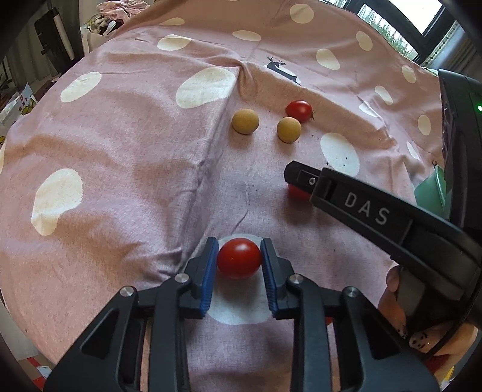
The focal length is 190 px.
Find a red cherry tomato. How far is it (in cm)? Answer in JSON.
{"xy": [239, 257], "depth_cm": 10.3}
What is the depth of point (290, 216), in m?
0.15
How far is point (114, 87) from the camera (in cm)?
15.7
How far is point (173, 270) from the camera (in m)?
0.09
